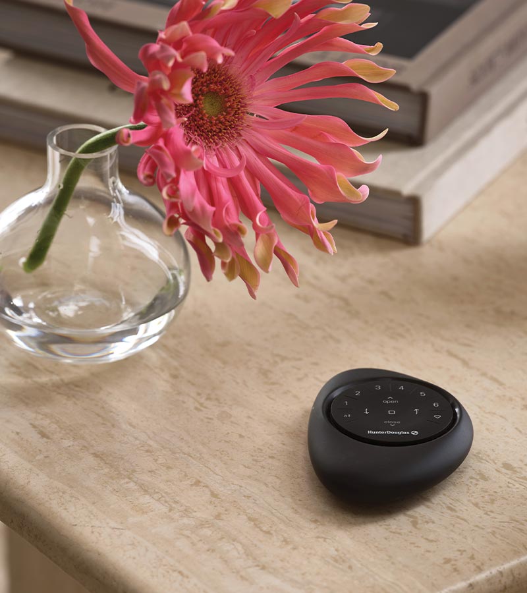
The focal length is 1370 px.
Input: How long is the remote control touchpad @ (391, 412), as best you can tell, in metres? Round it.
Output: The longest side of the remote control touchpad @ (391, 412) is approximately 0.06 metres.
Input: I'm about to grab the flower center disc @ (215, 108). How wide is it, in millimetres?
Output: The breadth of the flower center disc @ (215, 108) is about 39 millimetres.
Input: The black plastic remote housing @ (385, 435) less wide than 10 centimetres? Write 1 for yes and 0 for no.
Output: 1
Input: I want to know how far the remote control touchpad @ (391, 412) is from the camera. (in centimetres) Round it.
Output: Relative to the camera, the remote control touchpad @ (391, 412) sits at a depth of 67 centimetres.
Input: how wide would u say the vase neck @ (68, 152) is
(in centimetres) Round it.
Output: A grasp on the vase neck @ (68, 152) requires a jaw opening of about 4 centimetres.
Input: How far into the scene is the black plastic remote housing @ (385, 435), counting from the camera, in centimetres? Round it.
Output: Seen from the camera, the black plastic remote housing @ (385, 435) lies at a depth of 65 centimetres.
